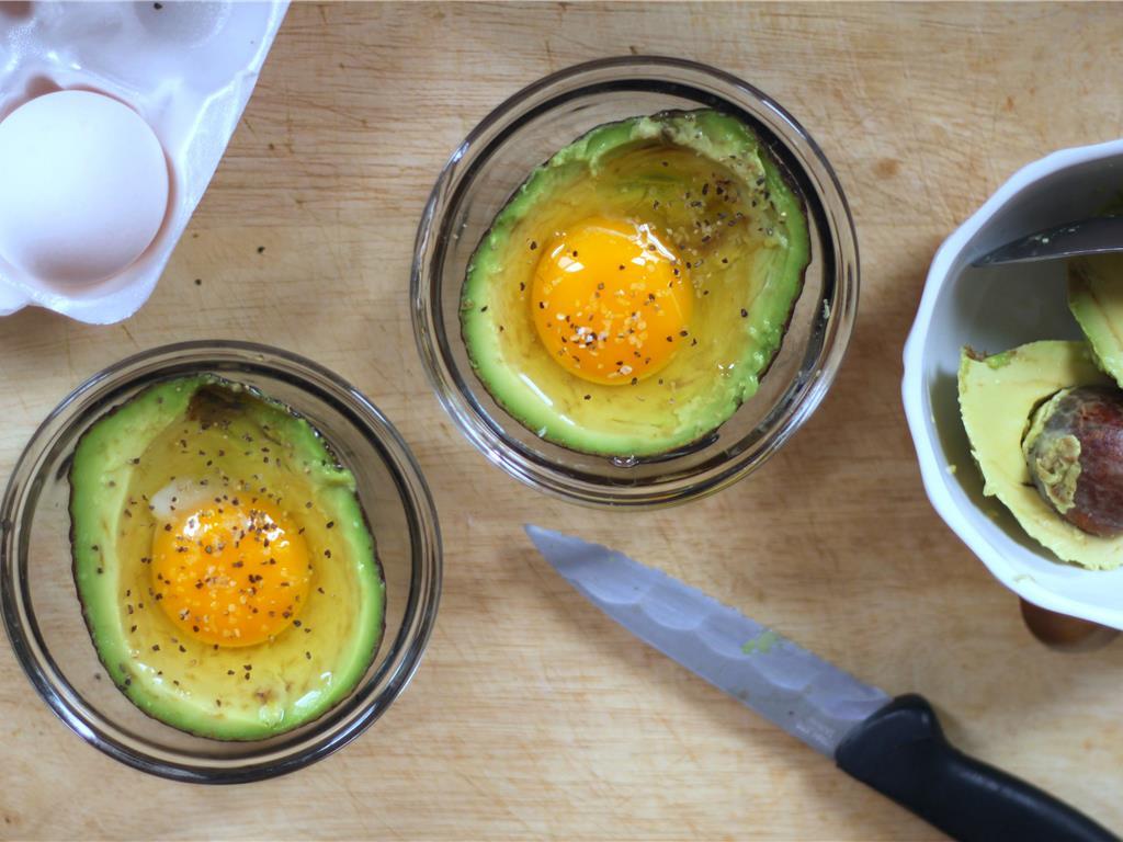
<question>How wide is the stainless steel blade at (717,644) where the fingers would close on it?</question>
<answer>20 millimeters</answer>
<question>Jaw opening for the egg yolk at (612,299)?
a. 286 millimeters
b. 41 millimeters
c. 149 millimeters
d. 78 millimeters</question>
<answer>b. 41 millimeters</answer>
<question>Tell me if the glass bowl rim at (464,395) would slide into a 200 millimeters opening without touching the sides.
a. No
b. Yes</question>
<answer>b. Yes</answer>
